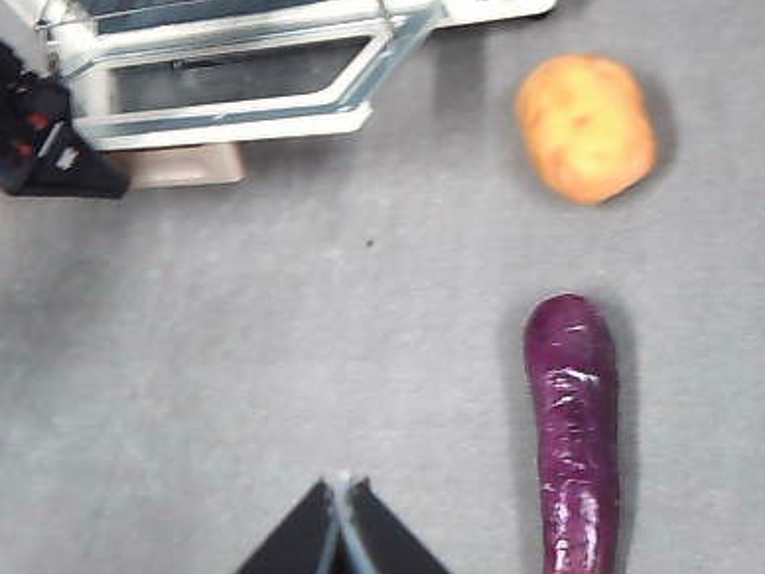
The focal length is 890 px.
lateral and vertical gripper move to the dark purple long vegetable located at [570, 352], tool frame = right 10.5 cm, down 8.7 cm
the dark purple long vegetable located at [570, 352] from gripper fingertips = 30.1 cm
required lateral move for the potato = right
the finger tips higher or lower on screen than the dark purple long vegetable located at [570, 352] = lower
